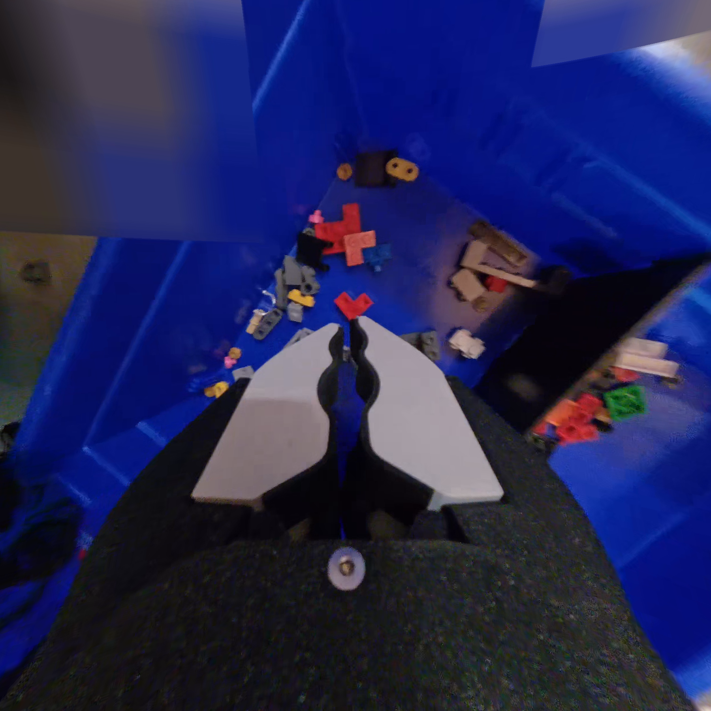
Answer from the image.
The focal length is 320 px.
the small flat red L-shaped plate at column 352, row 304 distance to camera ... 0.18 m
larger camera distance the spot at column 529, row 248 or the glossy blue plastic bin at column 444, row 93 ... the spot at column 529, row 248
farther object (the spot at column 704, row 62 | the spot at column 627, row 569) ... the spot at column 627, row 569
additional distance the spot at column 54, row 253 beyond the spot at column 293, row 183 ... 0.07 m
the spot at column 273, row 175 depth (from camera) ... 0.13 m
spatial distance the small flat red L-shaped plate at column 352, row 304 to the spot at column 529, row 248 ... 0.09 m
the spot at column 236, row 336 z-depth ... 0.19 m
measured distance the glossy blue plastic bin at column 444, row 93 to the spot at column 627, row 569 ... 0.25 m
